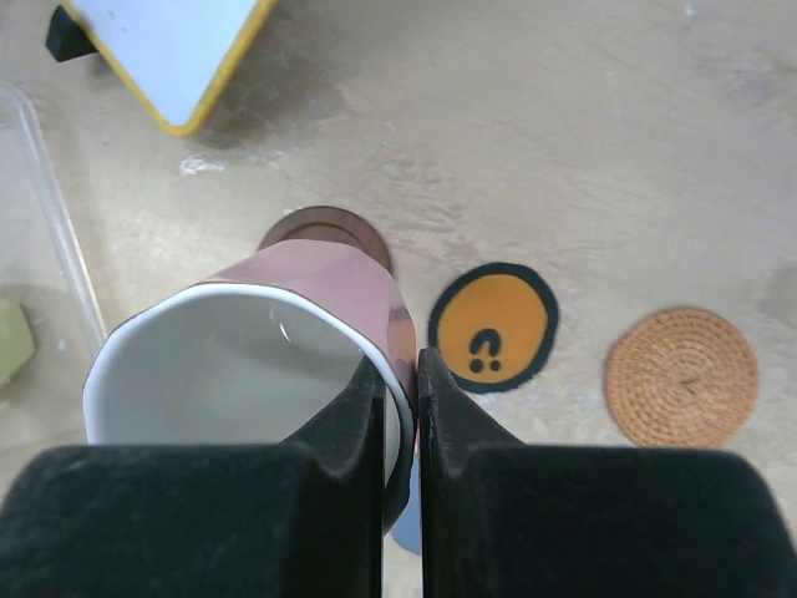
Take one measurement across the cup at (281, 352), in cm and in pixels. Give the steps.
Physical span ≈ 7.1 cm
Endpoints: (116, 329), (414, 371)
Span in pixels = √((414 − 116)² + (371 − 329)²) = 301 px
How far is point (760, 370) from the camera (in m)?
0.323
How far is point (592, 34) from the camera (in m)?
0.314
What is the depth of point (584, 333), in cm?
32.2
